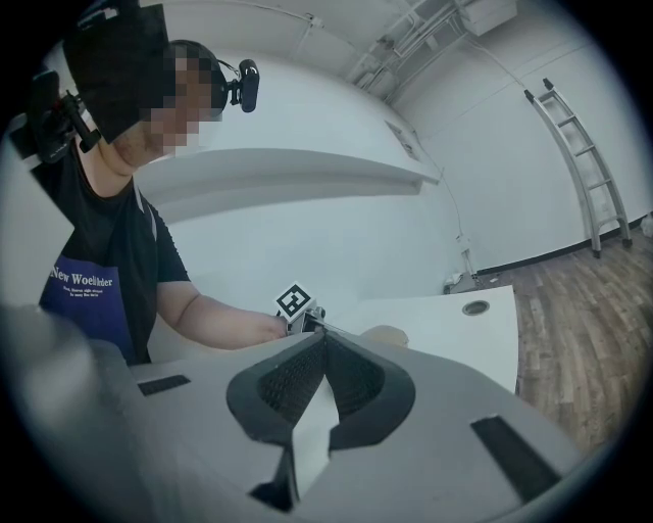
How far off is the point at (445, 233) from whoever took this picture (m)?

Approximately 1.631 metres

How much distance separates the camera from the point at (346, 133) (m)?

Approximately 0.859 metres

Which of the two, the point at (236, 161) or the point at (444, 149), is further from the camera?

The point at (444, 149)

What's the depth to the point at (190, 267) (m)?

Approximately 0.450 metres

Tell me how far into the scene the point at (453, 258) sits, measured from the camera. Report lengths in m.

Approximately 1.573 metres

